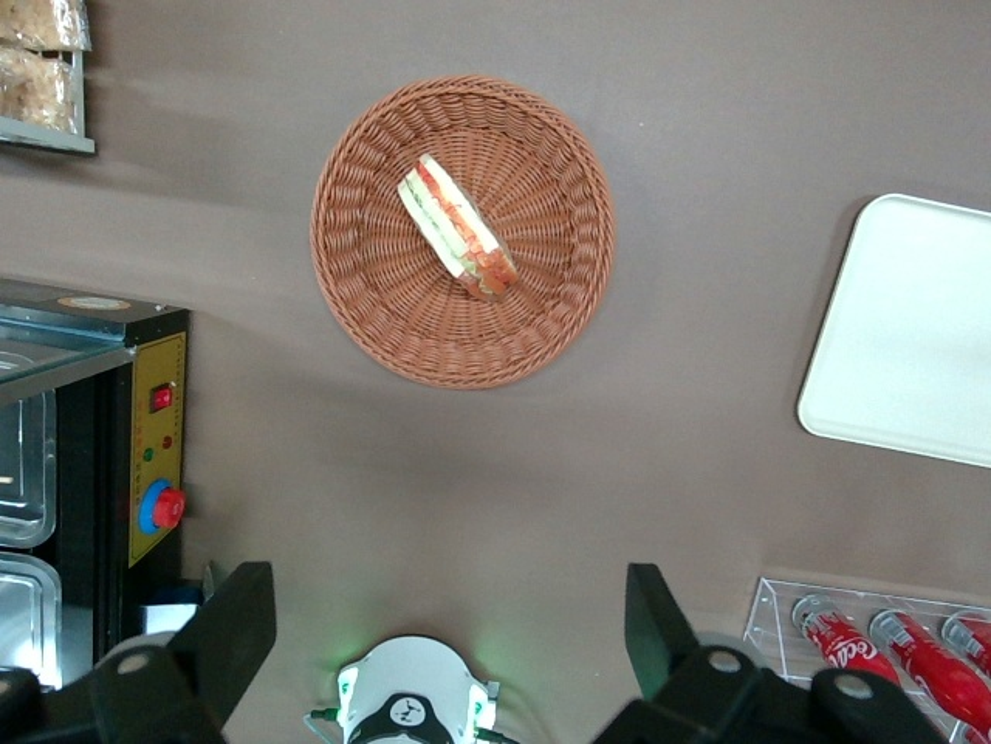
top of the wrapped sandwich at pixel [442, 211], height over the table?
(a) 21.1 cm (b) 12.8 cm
(b) 12.8 cm
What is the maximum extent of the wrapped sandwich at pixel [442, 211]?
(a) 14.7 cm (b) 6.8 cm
(a) 14.7 cm
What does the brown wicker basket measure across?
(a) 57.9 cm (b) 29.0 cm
(b) 29.0 cm
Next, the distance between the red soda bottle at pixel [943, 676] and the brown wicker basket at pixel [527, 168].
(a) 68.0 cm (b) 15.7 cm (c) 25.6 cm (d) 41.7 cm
(a) 68.0 cm
